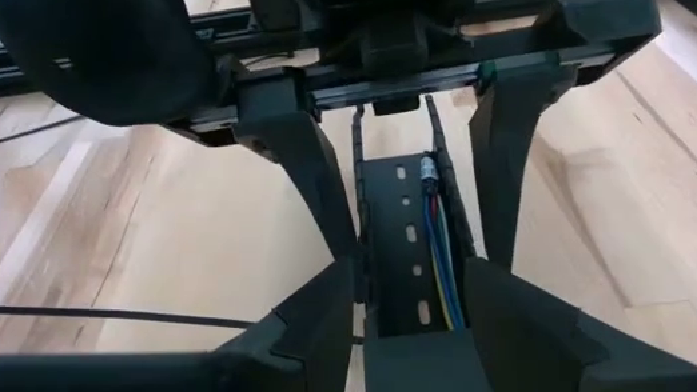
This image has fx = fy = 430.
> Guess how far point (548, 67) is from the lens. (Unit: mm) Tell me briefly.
163 millimetres.
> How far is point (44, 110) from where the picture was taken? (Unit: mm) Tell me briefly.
Approximately 470 millimetres.
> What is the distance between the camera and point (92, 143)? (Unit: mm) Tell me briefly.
Around 418 millimetres.
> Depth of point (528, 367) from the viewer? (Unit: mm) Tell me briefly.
Around 72 millimetres.
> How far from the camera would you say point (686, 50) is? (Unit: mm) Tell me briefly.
Maybe 360 millimetres.
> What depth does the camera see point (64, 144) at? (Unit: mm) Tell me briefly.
425 millimetres from the camera.
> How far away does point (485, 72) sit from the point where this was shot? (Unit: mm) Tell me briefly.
I'd say 169 millimetres.
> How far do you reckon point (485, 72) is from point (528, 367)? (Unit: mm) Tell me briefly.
Close to 127 millimetres.
